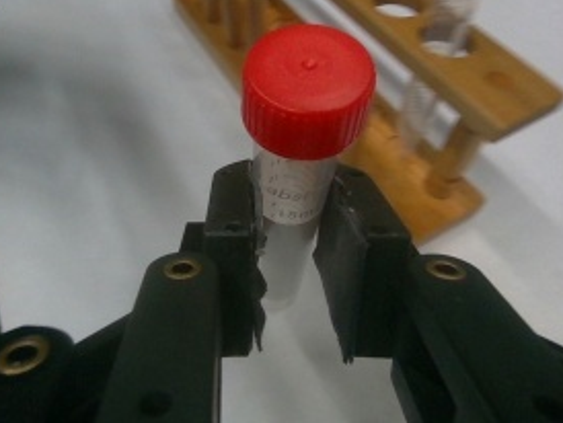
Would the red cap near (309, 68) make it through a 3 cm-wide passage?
Yes
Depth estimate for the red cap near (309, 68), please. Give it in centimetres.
5.7
